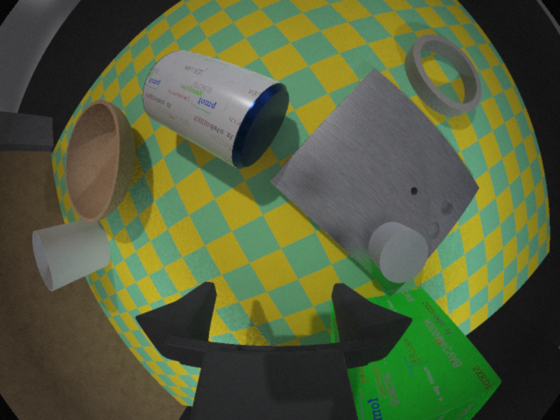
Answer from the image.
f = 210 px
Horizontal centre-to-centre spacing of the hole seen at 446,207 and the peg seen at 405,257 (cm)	7.1
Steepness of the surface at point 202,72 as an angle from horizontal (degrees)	22
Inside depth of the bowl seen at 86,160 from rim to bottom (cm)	5.0
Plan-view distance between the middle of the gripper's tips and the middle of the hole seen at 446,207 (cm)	16.7
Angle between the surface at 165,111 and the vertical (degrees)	50
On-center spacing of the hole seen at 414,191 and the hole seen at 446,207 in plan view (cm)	4.4
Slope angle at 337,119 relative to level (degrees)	0
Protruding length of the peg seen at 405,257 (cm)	3.4
